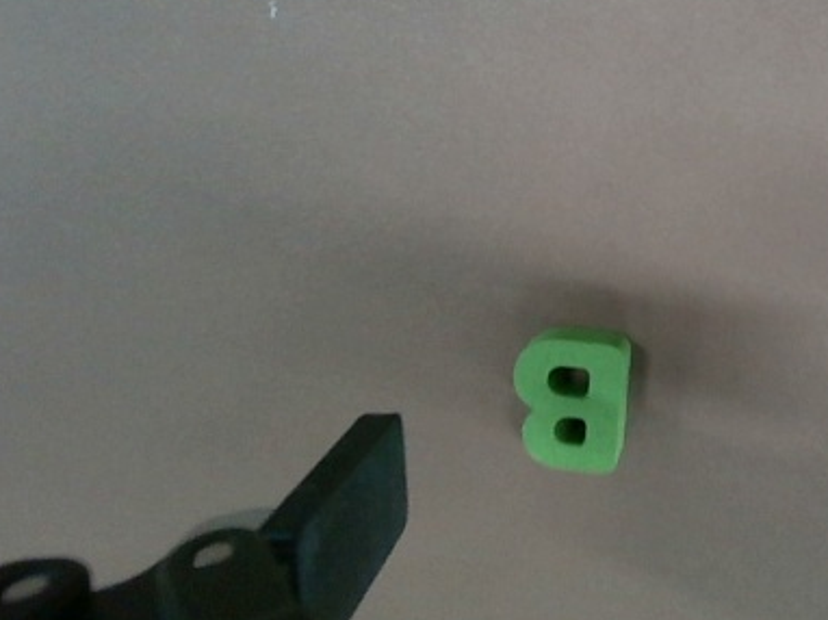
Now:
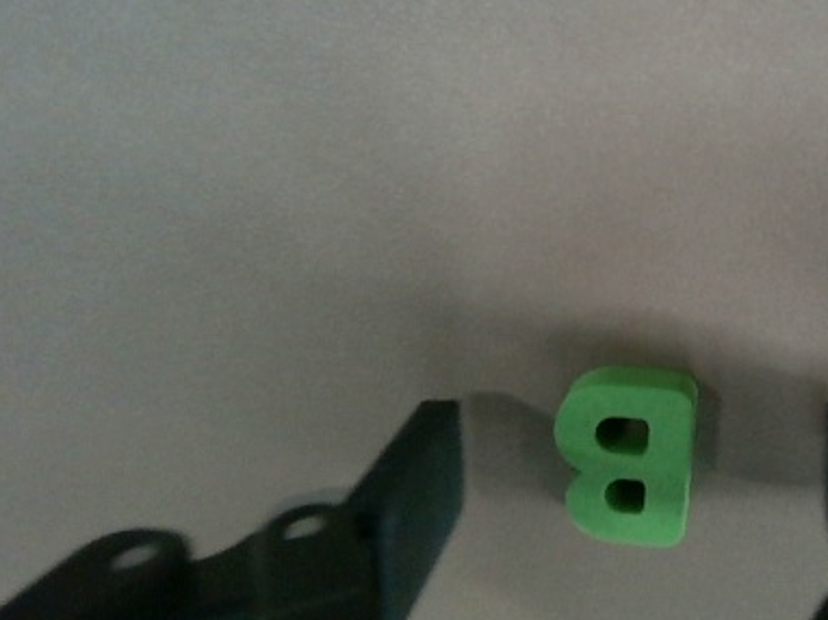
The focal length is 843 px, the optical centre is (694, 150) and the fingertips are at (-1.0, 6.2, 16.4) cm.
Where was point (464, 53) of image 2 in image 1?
[447, 73]
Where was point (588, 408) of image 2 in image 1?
[541, 359]
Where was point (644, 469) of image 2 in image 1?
[586, 409]
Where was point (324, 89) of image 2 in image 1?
[334, 100]
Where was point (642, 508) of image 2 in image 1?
[584, 441]
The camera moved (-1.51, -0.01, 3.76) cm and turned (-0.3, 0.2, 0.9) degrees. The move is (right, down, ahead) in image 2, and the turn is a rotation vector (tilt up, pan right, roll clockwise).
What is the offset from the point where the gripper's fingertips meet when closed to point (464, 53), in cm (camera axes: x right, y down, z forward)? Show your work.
In image 1: (447, 73)
Lens distortion: small
Without the rotation = (447, 73) rotated by (0.3, -0.2, -0.9) degrees = (442, 72)
Parallax in x = 442 - 464 = -22 px
Pixels from centre = 442 - 694 = -252 px
Depth = (focal length * move right - pixels from centre * move ahead) / parallax = (843 * (-1.51) - (-252) * 3.76) / (-22) = (-1272.93 - (-947.52)) / (-22) = -325.41 / (-22) = 14.8 cm
Right of the camera = (x - centre x) * depth / focal length = (464 - 694) * 14.8 / 843 = -4.0 cm
Down from the camera = (y - centre y) * depth / focal length = (53 - 150) * 14.8 / 843 = -1.7 cm
From the fingertips = (right, down, depth) - fingertips = (-4.0, -1.7, 14.8) - (-1.0, 6.2, 16.4) = (-3.0, -7.9, -1.6) cm
Between the fingers? no
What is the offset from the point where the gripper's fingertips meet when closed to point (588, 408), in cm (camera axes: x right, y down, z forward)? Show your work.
In image 1: (541, 359)
Lens distortion: small
Without the rotation = (541, 359) rotated by (0.3, -0.2, -0.9) degrees = (541, 357)
Parallax in y = 357 - 408 = -51 px
Pixels from centre = 357 - 150 = 207 px
Depth = (focal length * move down - pixels from centre * move ahead) / parallax = (843 * (-0.01) - 207 * 3.76) / (-51) = (-8.43 - 778.32) / (-51) = -786.75 / (-51) = 15.4 cm
Right of the camera = (x - centre x) * depth / focal length = (588 - 694) * 15.4 / 843 = -1.9 cm
Down from the camera = (y - centre y) * depth / focal length = (408 - 150) * 15.4 / 843 = 4.7 cm
From the fingertips = (right, down, depth) - fingertips = (-1.9, 4.7, 15.4) - (-1.0, 6.2, 16.4) = (-0.9, -1.5, -1.0) cm
Between the fingers? maybe
